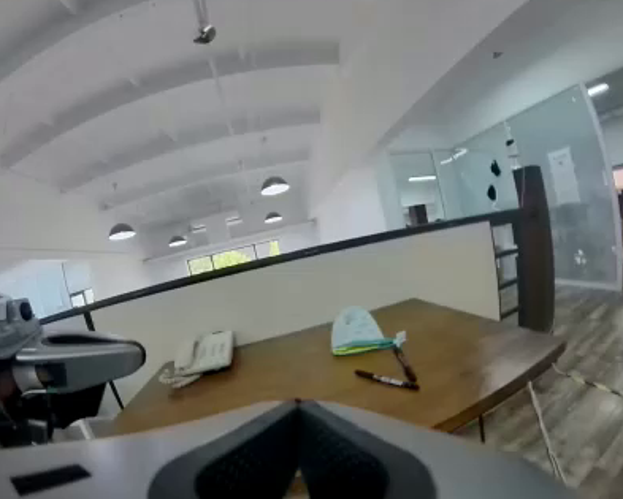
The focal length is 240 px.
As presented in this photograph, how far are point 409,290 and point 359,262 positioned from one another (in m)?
0.25

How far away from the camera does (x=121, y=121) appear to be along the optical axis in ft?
8.98

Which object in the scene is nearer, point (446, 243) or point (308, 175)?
point (446, 243)

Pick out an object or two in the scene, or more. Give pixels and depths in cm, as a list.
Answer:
- pouch [363, 333]: 59.2 cm
- pen [387, 380]: 39.7 cm

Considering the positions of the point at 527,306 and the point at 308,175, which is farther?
the point at 308,175

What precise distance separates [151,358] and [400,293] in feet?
3.25

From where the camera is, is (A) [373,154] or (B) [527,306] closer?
(B) [527,306]

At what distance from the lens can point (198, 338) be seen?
0.71 meters

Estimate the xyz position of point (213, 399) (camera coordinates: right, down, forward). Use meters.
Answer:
(-0.222, 0.334, 0.447)

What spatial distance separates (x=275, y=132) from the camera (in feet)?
14.14

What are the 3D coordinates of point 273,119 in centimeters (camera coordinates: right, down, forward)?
(-66.4, -234.5, 406.7)

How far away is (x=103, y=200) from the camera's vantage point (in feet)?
13.14

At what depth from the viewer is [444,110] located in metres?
3.67

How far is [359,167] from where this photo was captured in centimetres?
400.3

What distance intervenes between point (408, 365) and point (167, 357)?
2.629 feet

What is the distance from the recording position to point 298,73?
10.627 ft

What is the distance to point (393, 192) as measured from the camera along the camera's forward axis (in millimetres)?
3779

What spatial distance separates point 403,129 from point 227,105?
2602 millimetres
